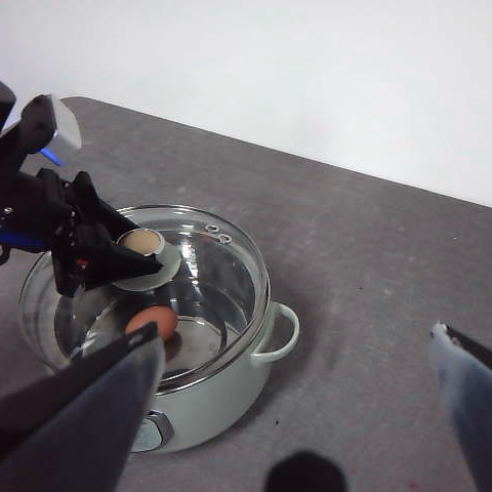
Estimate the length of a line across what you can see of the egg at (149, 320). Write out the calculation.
True size ≈ 5.0 cm
Edges: (131, 317), (176, 325)
Size in pixels = √((176 − 131)² + (325 − 317)²) = 46 px
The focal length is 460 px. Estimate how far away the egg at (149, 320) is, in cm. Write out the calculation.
Depth = focal length × true size / size in pixels = 460 × 5.0 / 46 = 50.0 cm
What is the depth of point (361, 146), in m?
0.869
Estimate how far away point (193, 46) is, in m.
0.871
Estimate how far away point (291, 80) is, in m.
0.837
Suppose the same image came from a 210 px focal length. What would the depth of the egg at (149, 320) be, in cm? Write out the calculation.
Depth = focal length × true size / size in pixels = 210 × 5.0 / 46 = 22.8 cm
